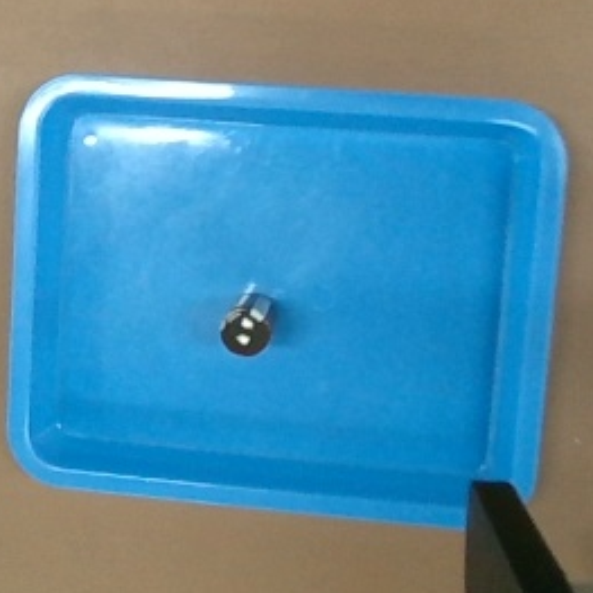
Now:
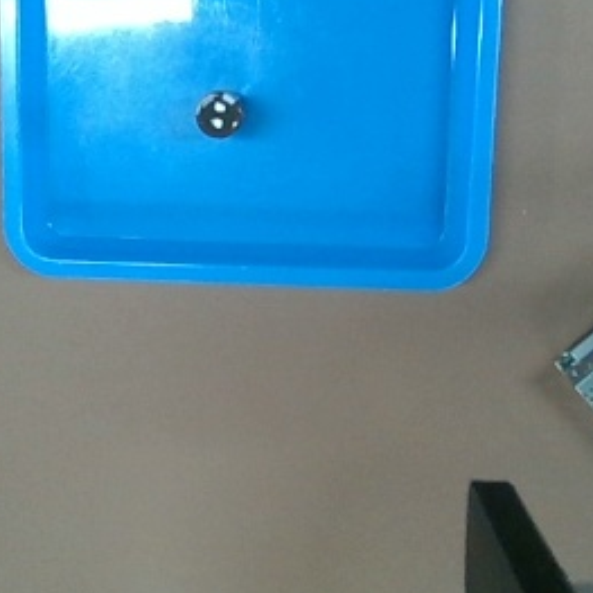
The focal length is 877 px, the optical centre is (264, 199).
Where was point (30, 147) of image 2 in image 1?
[41, 345]
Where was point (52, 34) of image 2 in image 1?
[72, 224]
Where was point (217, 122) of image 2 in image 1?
[243, 339]
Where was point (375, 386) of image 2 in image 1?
out of view
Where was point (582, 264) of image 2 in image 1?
out of view
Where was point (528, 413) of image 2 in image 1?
out of view
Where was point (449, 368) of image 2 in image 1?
out of view
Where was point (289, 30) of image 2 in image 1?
[327, 233]
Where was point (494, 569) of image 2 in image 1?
on the gripper
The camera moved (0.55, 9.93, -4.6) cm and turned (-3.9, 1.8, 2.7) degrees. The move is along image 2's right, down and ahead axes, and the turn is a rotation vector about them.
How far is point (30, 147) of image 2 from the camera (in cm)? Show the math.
Match in image 1: (41, 345)
Lens distortion: small
Without the rotation = (41, 345) rotated by (3.9, -1.8, -2.7) degrees = (19, 296)
Disparity in y = 296 − 147 = 149 px
Pixels from centre = 296 − 199 = 97 px
Depth = (focal length × move down − pixels from centre × move ahead) ÷ disparity = (877 × 9.93 − 97 × (-4.6)) ÷ 149 = (8708.61 − (-446.2)) ÷ 149 = 9154.81 ÷ 149 = 61.4 cm
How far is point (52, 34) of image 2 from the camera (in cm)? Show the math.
Match in image 1: (72, 224)
Lens distortion: small
Without the rotation = (72, 224) rotated by (3.9, -1.8, -2.7) degrees = (43, 174)
Disparity in y = 174 − 34 = 140 px
Pixels from centre = 174 − 199 = -25 px
Depth = (focal length × move down − pixels from centre × move ahead) ÷ disparity = (877 × 9.93 − (-25) × (-4.6)) ÷ 140 = (8708.61 − 115) ÷ 140 = 8593.61 ÷ 140 = 61.4 cm
